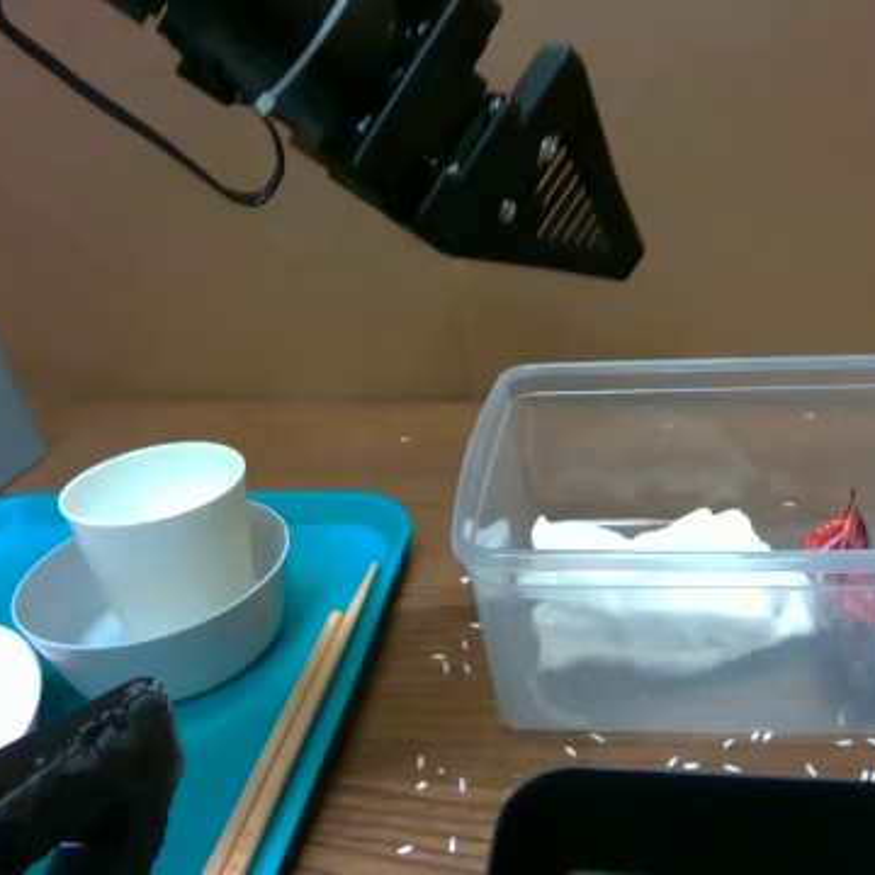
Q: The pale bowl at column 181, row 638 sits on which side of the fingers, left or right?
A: left
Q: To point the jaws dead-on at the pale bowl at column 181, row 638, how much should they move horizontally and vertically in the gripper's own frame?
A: 15.5 cm to the left and 14.2 cm down
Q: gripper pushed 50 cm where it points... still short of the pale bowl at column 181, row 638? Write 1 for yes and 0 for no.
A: 0
